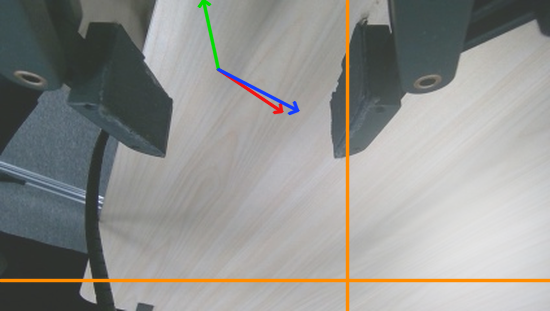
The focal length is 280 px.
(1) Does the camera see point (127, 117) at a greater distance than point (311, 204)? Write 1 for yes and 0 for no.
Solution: 0
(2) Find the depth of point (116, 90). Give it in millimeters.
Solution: 74
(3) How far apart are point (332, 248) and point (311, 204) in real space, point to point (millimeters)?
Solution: 69
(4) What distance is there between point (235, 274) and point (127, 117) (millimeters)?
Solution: 277
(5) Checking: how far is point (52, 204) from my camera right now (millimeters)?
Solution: 1216
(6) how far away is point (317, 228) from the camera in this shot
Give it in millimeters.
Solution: 259
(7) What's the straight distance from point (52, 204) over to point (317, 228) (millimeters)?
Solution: 1396
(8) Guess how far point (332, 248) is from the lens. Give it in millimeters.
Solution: 278
